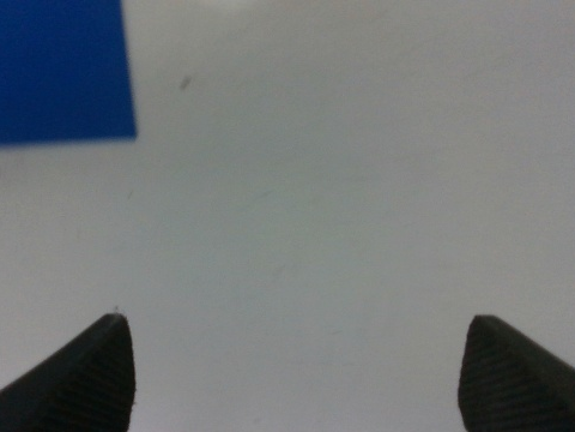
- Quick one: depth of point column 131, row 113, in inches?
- approx. 10.2 in
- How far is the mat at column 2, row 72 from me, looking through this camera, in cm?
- approx. 25.7 cm
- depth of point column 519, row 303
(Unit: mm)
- approx. 262 mm
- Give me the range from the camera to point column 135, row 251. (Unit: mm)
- approx. 273 mm
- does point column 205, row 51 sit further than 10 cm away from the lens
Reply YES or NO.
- YES
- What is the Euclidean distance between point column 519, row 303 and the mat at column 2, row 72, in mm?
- approx. 270 mm
